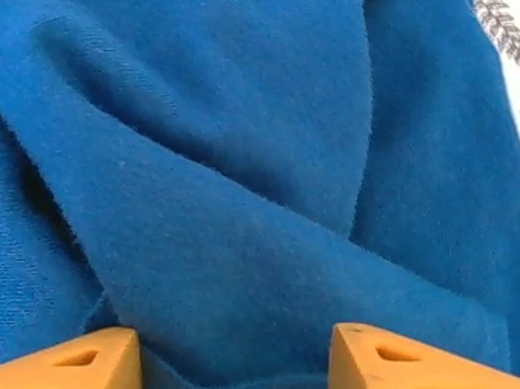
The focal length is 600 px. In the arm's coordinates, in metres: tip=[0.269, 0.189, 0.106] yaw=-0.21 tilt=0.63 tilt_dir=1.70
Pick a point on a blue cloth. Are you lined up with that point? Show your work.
Blue cloth: at (71, 104)
Going straight down, the gripper lands at: (235, 356)
Gap right in the image ≈ -0.023 m
Gap up in the image ≈ 0.040 m
Image right, in the arm's axes = (cos(yaw), sin(yaw)) = (cos(-0.21), sin(-0.21)) = (0.978, -0.208)
Image up, in the arm's axes = (-sin(yaw), cos(yaw)) = (0.208, 0.978)
Move = gap right × image right + gap up × image up = -0.023 × (0.978, -0.208) + 0.040 × (0.208, 0.978) = (-0.014, 0.044) m
Target = tip + move = (0.269, 0.189) + (-0.014, 0.044) = (0.255, 0.233) m
Length of the move = √((-0.014)² + 0.044²) = 0.046 m
Lined up (within 0.02 m)? 0.046 ≥ 0.02, so no
